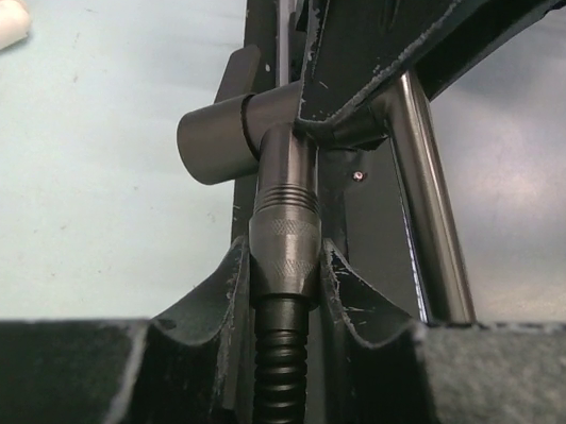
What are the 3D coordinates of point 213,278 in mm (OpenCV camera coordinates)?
(-18, 17, 106)

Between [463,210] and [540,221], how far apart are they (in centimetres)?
8.5

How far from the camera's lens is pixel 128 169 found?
374mm

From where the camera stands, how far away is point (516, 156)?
44.8cm

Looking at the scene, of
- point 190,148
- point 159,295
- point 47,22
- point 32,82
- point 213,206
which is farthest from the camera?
point 47,22

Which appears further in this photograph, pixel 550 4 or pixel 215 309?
pixel 550 4

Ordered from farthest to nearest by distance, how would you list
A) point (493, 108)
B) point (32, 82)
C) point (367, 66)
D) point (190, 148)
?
1. point (493, 108)
2. point (32, 82)
3. point (190, 148)
4. point (367, 66)

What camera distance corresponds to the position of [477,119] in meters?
0.47

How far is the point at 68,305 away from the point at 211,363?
0.961 ft

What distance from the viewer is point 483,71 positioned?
1.669ft

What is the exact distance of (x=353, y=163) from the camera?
407 millimetres

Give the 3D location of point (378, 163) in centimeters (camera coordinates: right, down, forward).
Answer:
(9.5, -4.9, 41.1)

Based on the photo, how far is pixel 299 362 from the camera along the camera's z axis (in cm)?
11.3

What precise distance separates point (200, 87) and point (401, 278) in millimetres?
275

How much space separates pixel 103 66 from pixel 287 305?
40.2cm

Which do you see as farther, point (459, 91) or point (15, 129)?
point (459, 91)

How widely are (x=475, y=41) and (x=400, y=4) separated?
0.04 metres

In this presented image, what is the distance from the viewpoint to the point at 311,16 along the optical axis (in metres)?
0.12

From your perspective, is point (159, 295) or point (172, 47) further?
point (172, 47)

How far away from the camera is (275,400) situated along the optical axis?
10.7 centimetres

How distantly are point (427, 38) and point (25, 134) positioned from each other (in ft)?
1.25

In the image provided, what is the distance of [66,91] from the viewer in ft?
1.32

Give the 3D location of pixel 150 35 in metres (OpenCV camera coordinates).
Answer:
(-0.146, -0.195, 0.455)
